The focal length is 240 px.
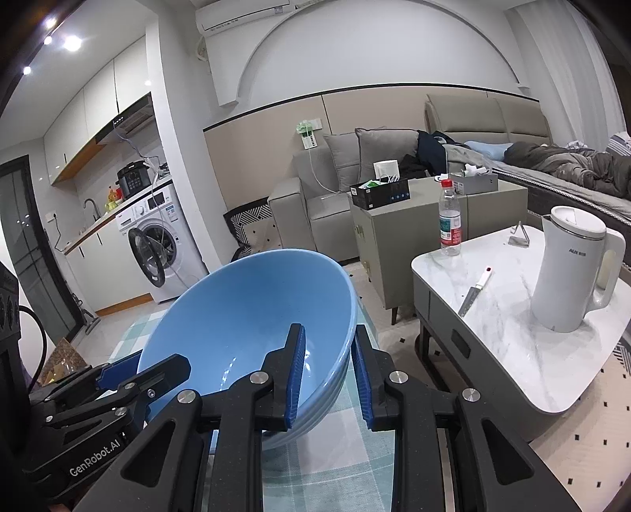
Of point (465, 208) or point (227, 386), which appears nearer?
point (227, 386)

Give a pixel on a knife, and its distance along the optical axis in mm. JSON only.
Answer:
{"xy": [475, 292], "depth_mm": 495}

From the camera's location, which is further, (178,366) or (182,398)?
(178,366)

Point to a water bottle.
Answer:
(449,220)

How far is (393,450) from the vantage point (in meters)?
0.202

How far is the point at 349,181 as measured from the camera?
65.31 inches

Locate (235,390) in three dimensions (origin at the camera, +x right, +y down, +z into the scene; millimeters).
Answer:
(-31, 40, 71)

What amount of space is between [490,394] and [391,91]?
220.4cm

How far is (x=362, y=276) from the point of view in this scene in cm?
135.6

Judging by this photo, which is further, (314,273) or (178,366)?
(314,273)

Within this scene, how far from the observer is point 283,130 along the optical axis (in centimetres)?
170.6

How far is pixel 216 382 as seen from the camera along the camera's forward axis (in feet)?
0.572

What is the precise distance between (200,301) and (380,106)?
7.016 feet

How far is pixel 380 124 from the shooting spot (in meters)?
1.747

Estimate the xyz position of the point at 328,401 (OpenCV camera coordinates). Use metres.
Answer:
(0.001, 0.064, 0.107)

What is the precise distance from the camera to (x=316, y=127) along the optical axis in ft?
5.594

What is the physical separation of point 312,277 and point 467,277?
1.739 ft

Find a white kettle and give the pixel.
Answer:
(572, 267)

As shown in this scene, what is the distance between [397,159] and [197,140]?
1512 millimetres

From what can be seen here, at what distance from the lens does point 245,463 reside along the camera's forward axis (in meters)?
0.043

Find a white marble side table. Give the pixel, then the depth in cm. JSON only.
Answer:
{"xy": [512, 314], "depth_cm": 40.4}
